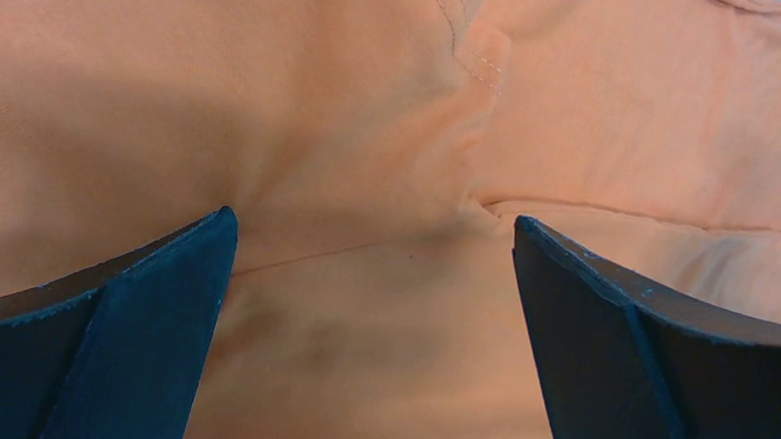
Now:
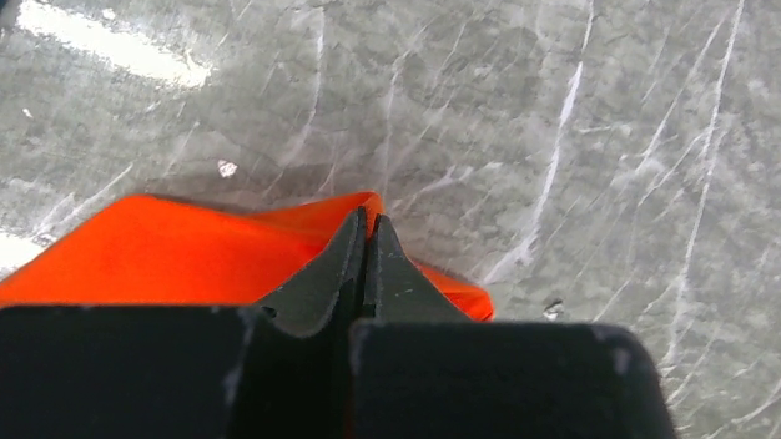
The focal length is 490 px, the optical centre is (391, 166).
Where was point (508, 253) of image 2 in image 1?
out of view
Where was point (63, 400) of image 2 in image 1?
on the gripper
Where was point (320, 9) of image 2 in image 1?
out of view
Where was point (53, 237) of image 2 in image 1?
out of view
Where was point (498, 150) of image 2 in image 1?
out of view
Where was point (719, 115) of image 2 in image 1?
out of view
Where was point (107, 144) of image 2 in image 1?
out of view
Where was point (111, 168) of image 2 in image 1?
out of view
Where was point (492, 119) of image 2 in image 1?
out of view
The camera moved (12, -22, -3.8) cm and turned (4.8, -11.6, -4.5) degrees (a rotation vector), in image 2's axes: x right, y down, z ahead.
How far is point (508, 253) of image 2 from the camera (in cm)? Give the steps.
In image 1: out of view, so can't triangulate
Depth ≈ 23.9 cm
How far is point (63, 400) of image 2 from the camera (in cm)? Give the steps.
In image 1: it moves with the camera, so can't triangulate
Depth ≈ 3.0 cm
